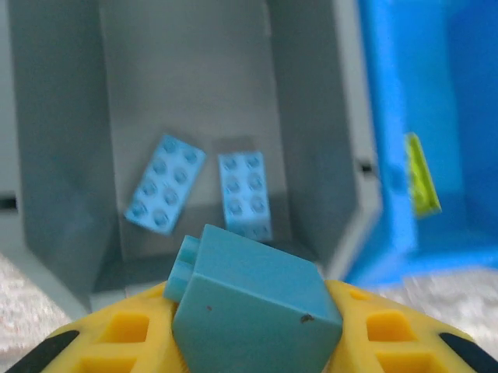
<question>If this photo were printed on thin paper and viewed from the front, which side would the small blue brick @ (172, 171) be on, left or right?</question>
<answer>Left</answer>
<question>Would a gripper starting at the right edge of the image have more or less risk of hitting the small blue brick @ (172, 171) than one at the left edge?</question>
<answer>Less</answer>
